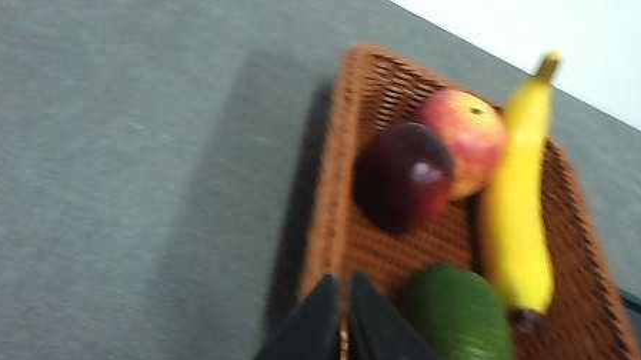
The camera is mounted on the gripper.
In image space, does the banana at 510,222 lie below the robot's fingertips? no
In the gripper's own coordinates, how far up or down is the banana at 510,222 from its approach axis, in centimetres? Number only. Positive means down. 12.9
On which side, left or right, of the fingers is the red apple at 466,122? right
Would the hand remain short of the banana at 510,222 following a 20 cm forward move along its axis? yes
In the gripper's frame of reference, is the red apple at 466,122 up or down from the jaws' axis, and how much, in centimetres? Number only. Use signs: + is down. 7.0
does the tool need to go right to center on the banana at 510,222 yes
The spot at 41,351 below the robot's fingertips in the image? yes
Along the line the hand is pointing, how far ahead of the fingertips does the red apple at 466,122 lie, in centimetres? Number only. 29.9
